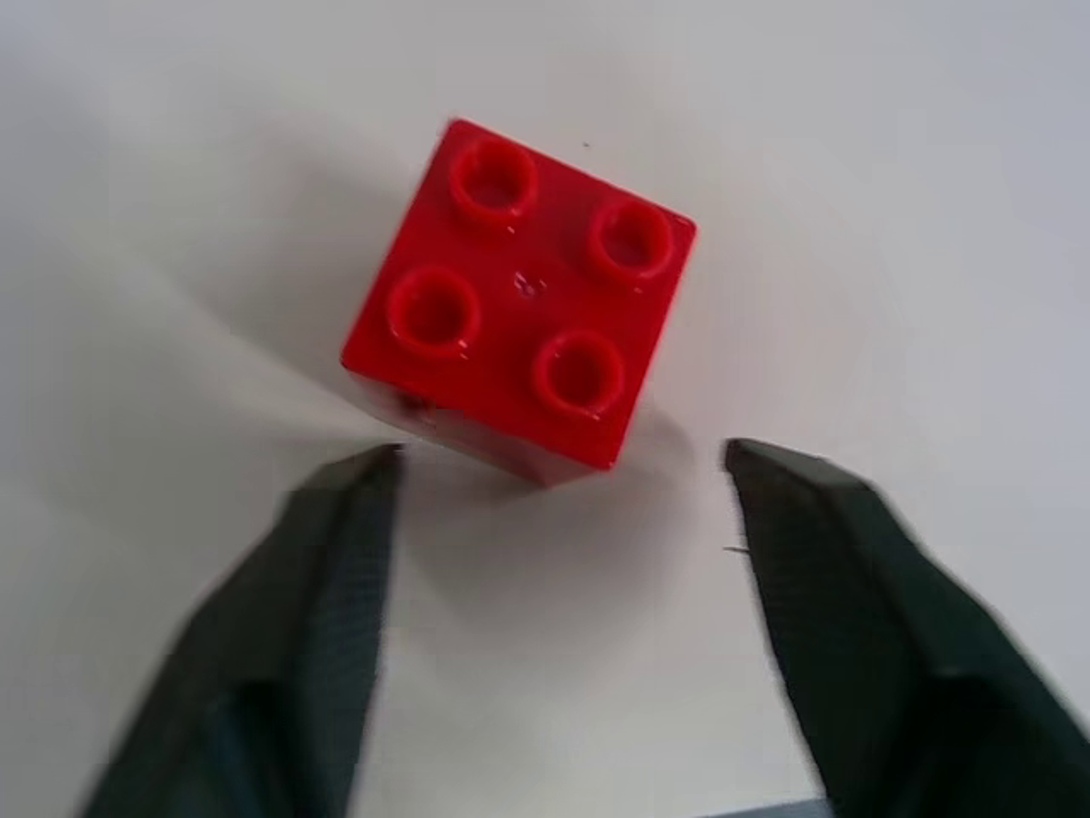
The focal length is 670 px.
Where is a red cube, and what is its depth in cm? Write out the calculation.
Position in the image: (504, 336)
Endpoints: (388, 253), (646, 367)
Size in the image = sqrt((646 - 388)**2 + (367 - 253)**2) = 282 px
True size ~ 3.5 cm
Distance = focal length * true size / size in the image = 670 * 3.5 / 282 = 8.3 cm
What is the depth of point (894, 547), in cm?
6.9
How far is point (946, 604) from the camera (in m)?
0.065
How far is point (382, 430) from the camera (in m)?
0.108
